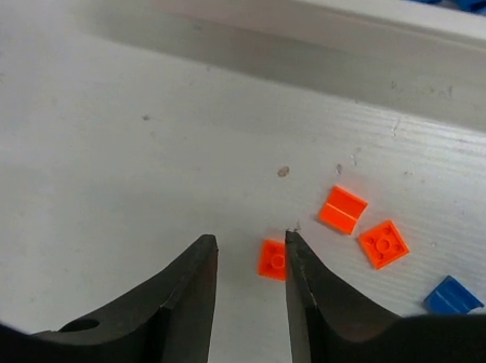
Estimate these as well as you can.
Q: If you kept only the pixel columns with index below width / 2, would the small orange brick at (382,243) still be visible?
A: no
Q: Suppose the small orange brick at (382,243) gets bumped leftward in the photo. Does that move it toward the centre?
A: yes
